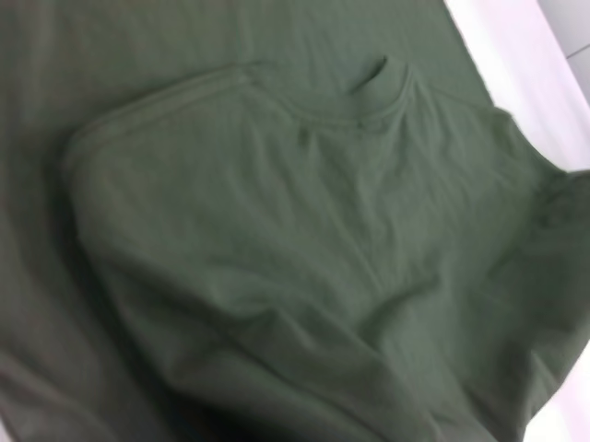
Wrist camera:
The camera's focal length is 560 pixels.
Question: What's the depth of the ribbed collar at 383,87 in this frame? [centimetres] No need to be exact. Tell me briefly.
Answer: Depth: 42 centimeters.

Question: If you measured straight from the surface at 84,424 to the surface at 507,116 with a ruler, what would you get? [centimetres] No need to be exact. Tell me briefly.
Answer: Best guess: 47 centimeters.

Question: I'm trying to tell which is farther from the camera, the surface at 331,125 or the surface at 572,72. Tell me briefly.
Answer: It would be the surface at 572,72.

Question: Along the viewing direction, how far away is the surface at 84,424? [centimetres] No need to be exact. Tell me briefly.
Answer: Roughly 20 centimeters.

